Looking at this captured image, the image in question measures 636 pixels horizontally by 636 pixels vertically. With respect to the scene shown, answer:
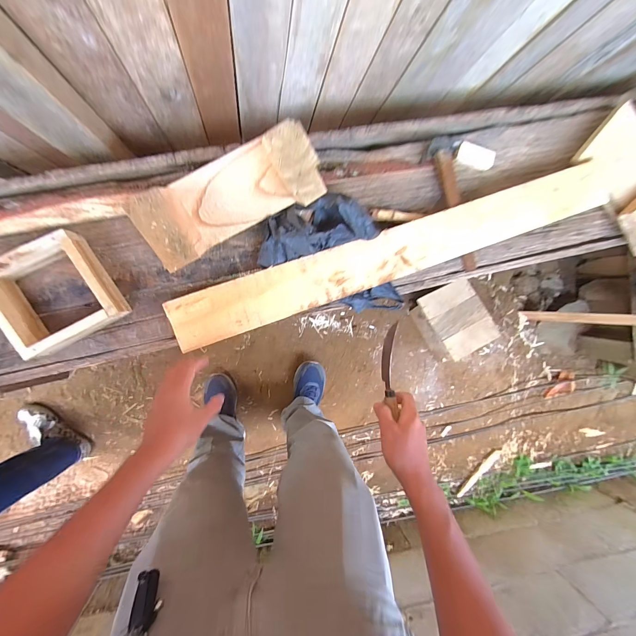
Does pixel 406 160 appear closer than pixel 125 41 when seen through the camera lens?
No

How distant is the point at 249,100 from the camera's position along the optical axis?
652 mm

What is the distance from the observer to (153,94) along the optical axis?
0.57 metres

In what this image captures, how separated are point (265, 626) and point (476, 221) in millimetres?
751

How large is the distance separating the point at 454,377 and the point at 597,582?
78.2 cm

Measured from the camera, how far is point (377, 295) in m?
0.65

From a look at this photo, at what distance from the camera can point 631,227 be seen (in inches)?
28.82

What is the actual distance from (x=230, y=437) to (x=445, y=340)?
33.03 inches

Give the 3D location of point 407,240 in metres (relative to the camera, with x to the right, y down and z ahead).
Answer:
(0.178, -0.153, 0.622)

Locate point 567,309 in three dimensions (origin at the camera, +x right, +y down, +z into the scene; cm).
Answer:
(117.0, -3.8, 147.2)

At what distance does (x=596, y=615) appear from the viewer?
3.063ft

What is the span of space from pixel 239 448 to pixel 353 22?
107.4cm

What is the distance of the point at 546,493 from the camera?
4.874 ft

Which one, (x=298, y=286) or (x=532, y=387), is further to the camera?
(x=532, y=387)

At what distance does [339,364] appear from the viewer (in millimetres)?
1241

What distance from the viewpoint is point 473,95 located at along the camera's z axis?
0.79 meters

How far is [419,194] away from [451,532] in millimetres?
599

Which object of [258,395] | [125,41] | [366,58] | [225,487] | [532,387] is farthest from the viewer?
[532,387]

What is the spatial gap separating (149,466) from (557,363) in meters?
1.75

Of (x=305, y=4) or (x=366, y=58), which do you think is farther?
(x=366, y=58)

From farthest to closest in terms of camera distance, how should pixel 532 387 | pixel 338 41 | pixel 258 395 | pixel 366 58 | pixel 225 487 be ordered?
1. pixel 532 387
2. pixel 258 395
3. pixel 225 487
4. pixel 366 58
5. pixel 338 41

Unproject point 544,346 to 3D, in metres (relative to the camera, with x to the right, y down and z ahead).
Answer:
(1.062, 0.133, 1.470)

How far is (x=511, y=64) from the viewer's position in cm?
69.1
